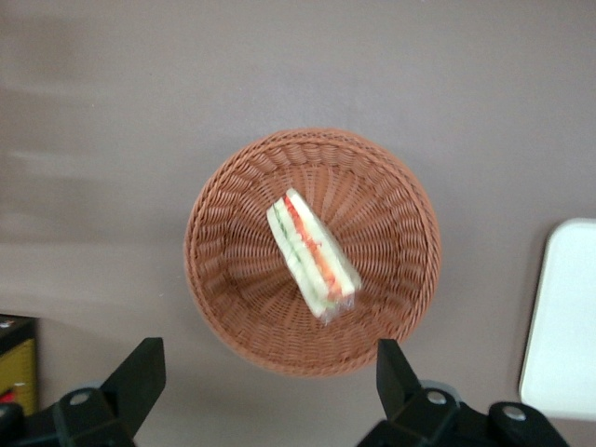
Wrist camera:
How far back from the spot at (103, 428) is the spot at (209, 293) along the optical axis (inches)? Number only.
13.8

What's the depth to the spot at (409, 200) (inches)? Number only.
15.9

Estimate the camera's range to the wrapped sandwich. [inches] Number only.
14.4

